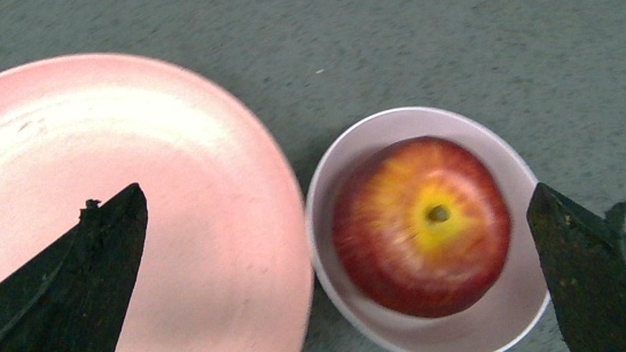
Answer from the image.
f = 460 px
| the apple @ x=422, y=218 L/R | right |
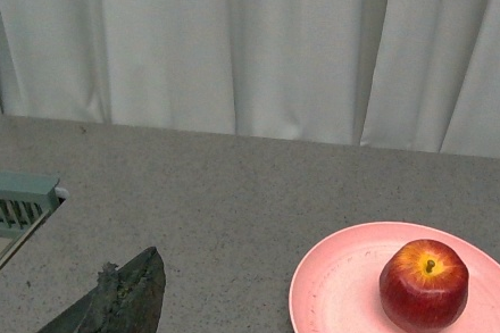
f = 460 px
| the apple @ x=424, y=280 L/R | right |
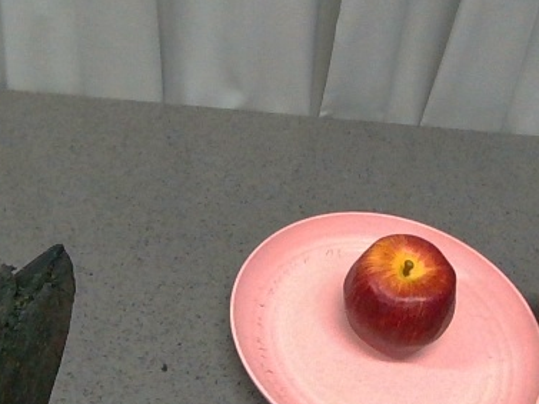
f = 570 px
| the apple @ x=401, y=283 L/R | right |
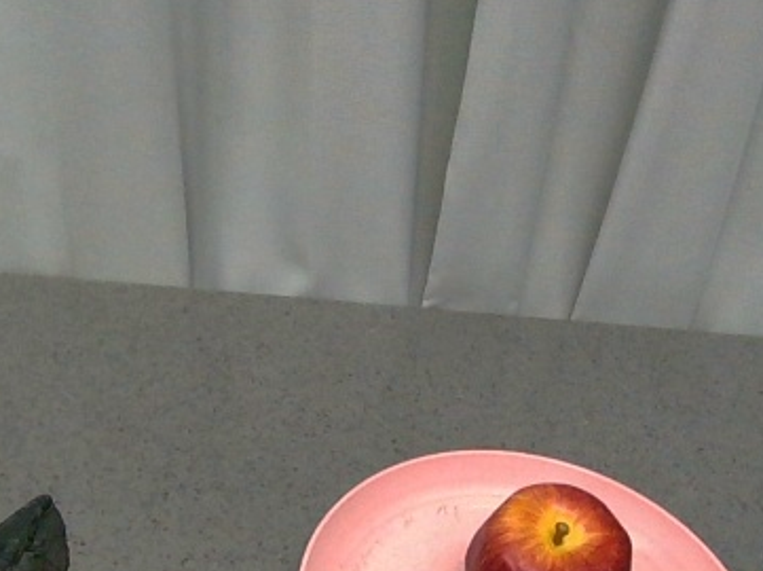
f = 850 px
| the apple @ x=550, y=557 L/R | right |
